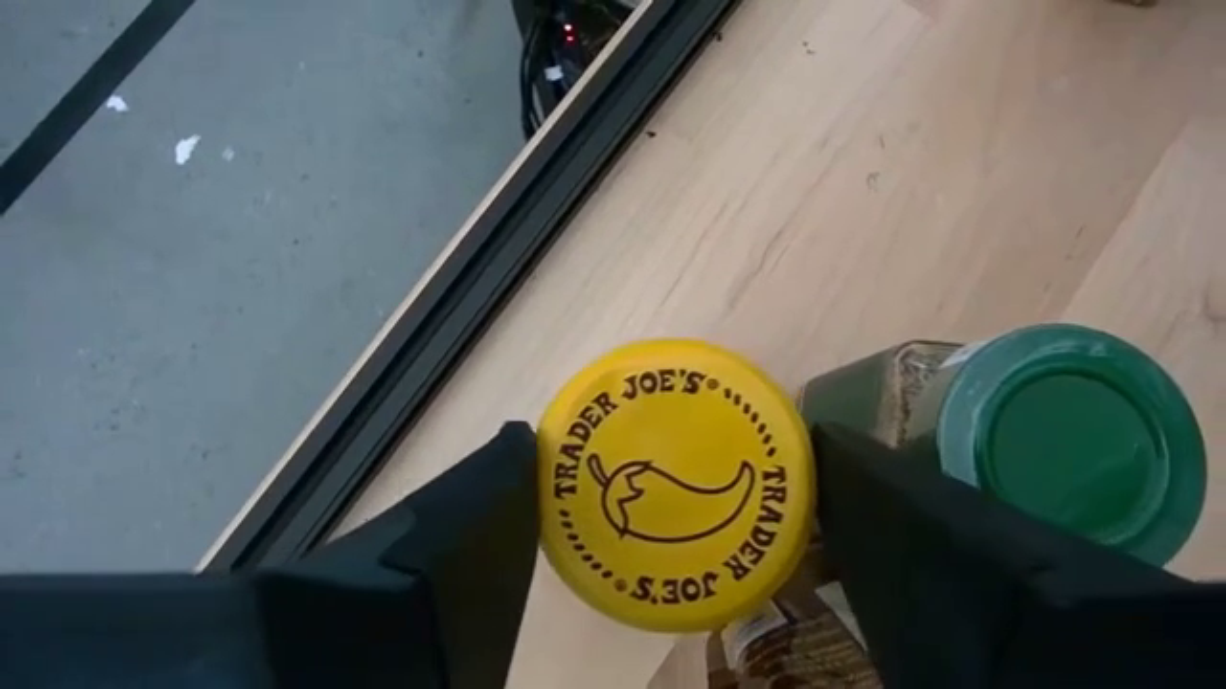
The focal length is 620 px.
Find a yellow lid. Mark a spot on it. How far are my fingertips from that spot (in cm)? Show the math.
Where the fingertips would meet: at (675, 459), depth ≈ 11.0 cm
Yellow lid: at (675, 450), depth ≈ 9.8 cm
Ahead = object depth - fingertip depth = 9.8 - 11.0 = -1.2 cm
Right of the fingertips ≈ -0.1 cm
Down from the fingertips ≈ -0.3 cm
Distance = √(ahead² + right² + down²) = √((-1.2)² + (-0.1)² + (-0.3)²) = 1.2 cm
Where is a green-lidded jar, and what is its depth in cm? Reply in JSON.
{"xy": [1048, 414], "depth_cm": 9.7}
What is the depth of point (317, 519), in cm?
18.7
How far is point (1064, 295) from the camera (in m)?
0.21
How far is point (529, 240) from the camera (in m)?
0.20
